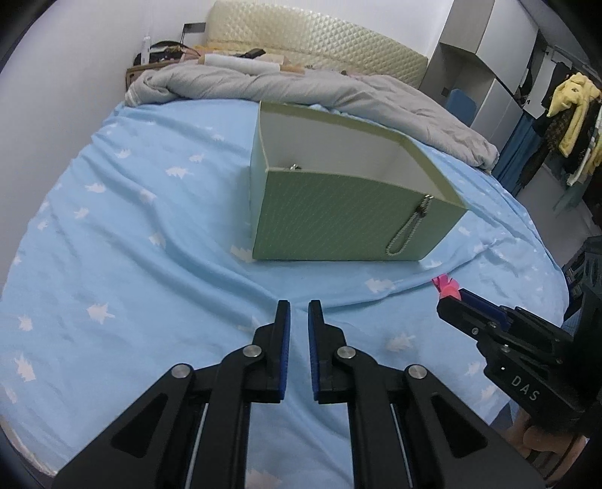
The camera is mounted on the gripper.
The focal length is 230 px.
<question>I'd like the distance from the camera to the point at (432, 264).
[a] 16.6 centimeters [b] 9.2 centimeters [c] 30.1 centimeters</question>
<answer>[c] 30.1 centimeters</answer>
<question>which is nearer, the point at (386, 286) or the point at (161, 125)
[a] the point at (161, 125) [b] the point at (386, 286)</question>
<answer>[b] the point at (386, 286)</answer>
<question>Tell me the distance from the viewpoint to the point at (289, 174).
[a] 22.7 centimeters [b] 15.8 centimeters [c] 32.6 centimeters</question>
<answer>[b] 15.8 centimeters</answer>
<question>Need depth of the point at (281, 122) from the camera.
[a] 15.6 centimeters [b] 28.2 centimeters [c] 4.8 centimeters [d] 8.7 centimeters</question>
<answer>[b] 28.2 centimeters</answer>
